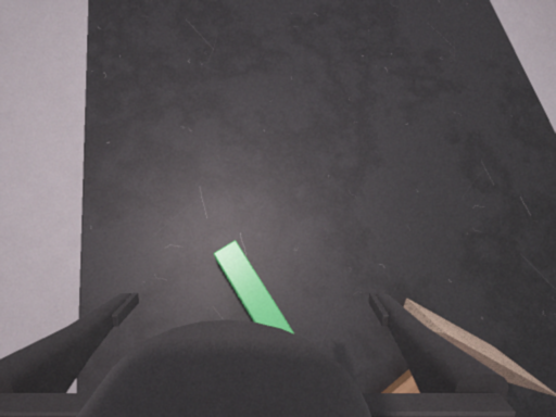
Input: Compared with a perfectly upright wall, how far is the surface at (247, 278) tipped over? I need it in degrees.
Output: 90
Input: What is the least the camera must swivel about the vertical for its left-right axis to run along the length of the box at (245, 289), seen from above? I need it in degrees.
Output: 56
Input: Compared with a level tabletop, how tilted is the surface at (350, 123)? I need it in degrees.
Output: 0
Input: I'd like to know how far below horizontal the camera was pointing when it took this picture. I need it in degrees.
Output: 70
